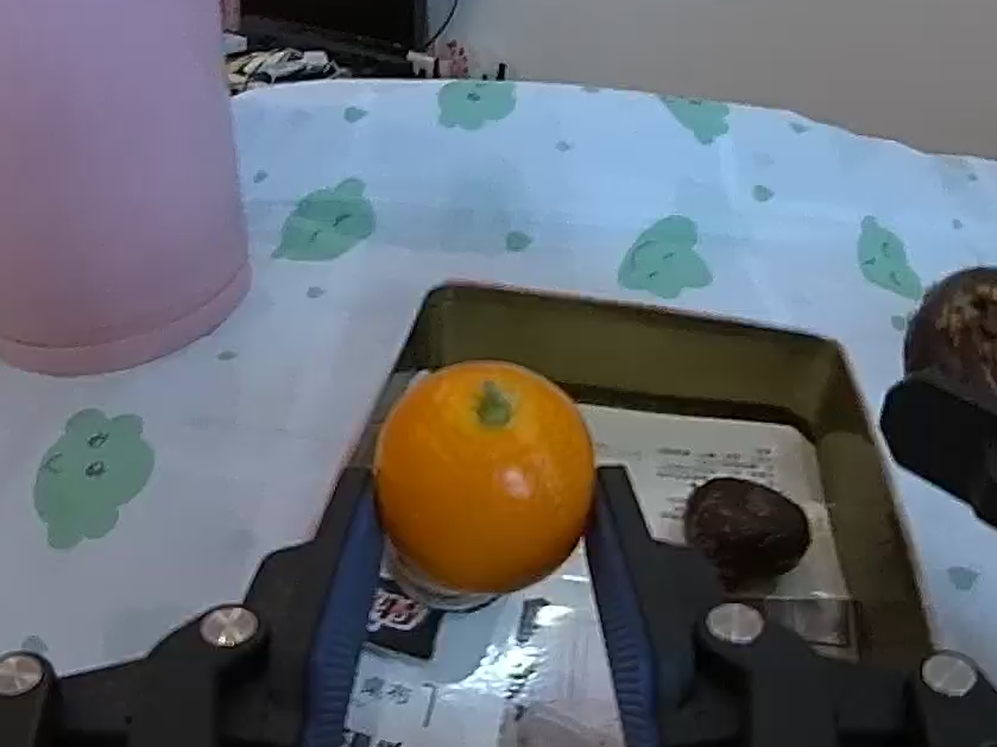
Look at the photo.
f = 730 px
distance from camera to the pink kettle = 212 millimetres
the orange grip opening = 33 millimetres
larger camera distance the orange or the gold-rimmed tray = The gold-rimmed tray
